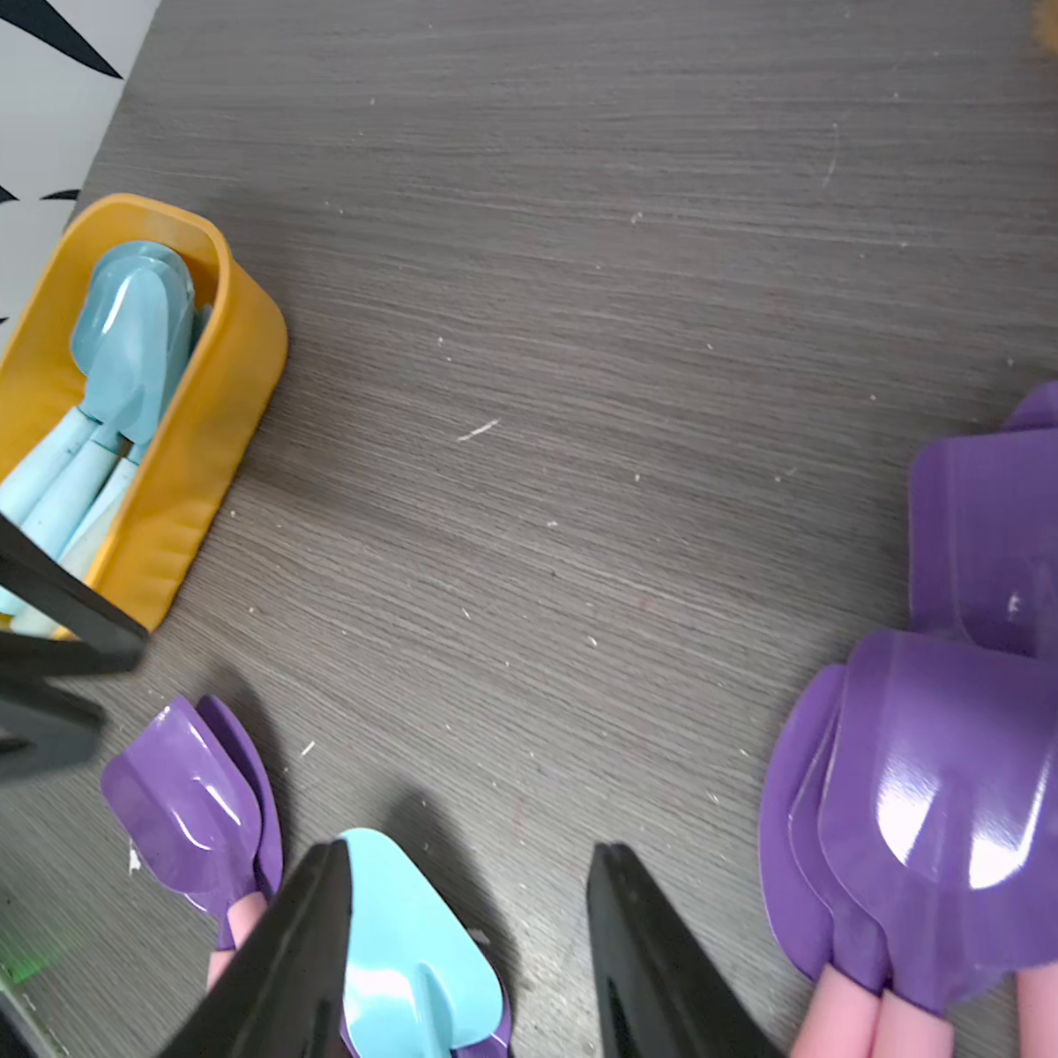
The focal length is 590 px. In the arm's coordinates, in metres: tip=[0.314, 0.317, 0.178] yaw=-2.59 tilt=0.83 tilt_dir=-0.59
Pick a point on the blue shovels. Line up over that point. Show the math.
Blue shovels: pixel (132, 320)
Spot straight below the gripper: (649, 779)
Error right in the picture ≈ -0.264 m
Error up in the picture ≈ 0.225 m
Picture right, in the arm's axes = (cos(yaw), sin(yaw)) = (cos(-2.59), sin(-2.59)) = (-0.852, -0.524)
Picture up, in the arm's axes = (-sin(yaw), cos(yaw)) = (0.524, -0.852)
Move = error right × picture right + error up × picture up = -0.264 × (-0.852, -0.524) + 0.225 × (0.524, -0.852) = (0.343, -0.053) m
Goal = tip + move = (0.314, 0.317) + (0.343, -0.053) = (0.657, 0.264) m
Distance to move = √(0.343² + (-0.053)²) = 0.347 m
Lined up before the move (within 0.02 m)? 0.347 ≥ 0.02, so no
